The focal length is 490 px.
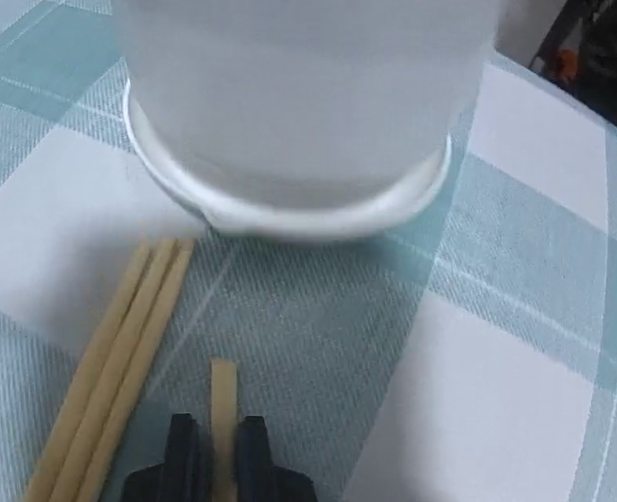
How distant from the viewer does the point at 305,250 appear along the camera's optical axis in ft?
0.51

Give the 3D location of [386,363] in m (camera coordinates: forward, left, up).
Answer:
(0.143, -0.024, -0.033)

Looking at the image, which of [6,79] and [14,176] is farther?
[6,79]

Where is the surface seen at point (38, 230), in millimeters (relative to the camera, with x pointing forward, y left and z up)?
(140, 87, 8)

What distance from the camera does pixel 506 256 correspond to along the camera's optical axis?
17.4cm

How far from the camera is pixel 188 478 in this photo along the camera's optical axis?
8.6cm

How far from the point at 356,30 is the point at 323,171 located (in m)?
0.05

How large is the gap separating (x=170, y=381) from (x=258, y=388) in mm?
25

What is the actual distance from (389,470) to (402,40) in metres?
0.11

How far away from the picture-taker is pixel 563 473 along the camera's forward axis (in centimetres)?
13.7

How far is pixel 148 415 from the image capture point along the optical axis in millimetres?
119

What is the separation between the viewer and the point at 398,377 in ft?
0.47

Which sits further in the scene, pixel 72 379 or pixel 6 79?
pixel 6 79

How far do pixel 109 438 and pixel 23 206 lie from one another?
0.09 meters

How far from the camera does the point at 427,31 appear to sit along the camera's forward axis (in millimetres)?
90

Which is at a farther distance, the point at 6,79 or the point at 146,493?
the point at 6,79

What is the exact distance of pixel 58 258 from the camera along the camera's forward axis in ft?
0.45
